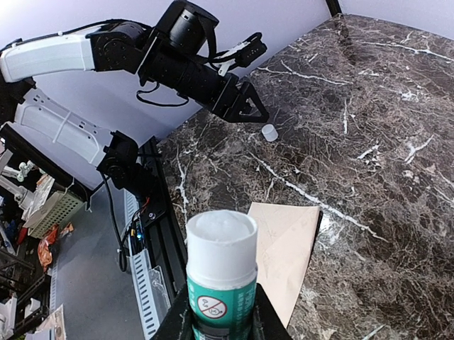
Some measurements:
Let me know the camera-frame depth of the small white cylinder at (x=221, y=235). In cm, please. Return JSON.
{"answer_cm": 6}
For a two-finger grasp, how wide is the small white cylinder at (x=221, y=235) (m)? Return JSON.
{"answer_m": 0.02}
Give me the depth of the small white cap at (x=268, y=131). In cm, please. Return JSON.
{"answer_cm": 42}
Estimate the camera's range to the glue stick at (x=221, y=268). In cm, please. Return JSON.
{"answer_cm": 6}
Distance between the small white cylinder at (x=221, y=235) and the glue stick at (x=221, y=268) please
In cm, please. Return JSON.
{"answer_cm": 1}
